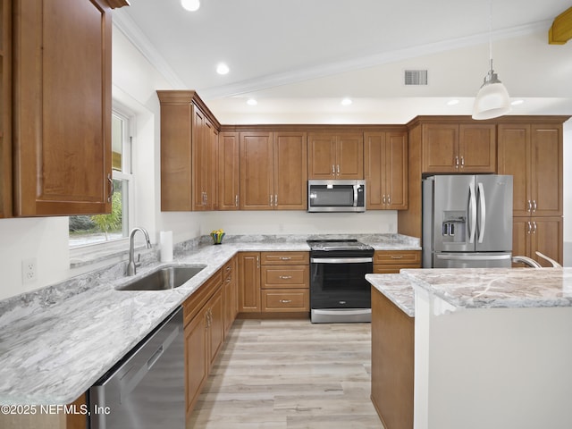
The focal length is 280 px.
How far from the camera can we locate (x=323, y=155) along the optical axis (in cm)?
380

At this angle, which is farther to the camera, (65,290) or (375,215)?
(375,215)

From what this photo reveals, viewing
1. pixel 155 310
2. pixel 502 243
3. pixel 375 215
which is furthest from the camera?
pixel 375 215

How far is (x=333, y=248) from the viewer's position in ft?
11.4

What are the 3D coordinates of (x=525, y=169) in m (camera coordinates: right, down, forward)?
(2.96, -0.56, 3.43)

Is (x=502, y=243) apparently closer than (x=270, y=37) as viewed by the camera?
No

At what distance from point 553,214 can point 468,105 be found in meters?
1.78

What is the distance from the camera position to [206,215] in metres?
4.13

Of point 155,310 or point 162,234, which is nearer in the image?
point 155,310

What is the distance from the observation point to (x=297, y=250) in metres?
3.49

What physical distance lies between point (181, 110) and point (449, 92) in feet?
10.3

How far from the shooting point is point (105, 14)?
1.31 meters

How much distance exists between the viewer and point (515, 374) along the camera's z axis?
3.52 ft

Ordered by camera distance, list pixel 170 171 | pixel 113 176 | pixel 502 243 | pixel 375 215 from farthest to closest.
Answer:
pixel 375 215
pixel 502 243
pixel 170 171
pixel 113 176

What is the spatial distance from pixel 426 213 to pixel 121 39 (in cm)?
346

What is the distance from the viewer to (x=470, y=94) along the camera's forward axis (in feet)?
11.2

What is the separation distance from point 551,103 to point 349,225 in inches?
129

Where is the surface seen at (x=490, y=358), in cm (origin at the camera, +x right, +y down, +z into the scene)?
(80, 56, 108)

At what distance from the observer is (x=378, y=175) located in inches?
150

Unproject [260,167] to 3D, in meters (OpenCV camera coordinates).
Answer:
(-0.35, -0.65, 3.81)

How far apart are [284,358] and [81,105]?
244cm

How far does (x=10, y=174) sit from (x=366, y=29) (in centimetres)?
305

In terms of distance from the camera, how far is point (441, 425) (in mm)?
1115
